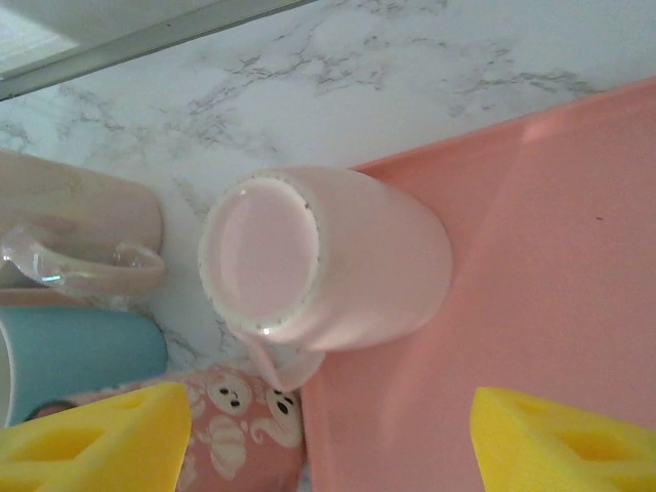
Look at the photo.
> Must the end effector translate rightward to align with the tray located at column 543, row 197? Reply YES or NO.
YES
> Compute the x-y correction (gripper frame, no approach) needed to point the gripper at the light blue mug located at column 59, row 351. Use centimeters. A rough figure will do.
Left 15 cm, down 7 cm
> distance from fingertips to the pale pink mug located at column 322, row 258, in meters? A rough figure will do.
0.04 m
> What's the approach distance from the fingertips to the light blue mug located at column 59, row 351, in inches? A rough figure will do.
4 in
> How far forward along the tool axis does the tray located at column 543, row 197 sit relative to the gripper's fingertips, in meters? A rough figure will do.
0.11 m
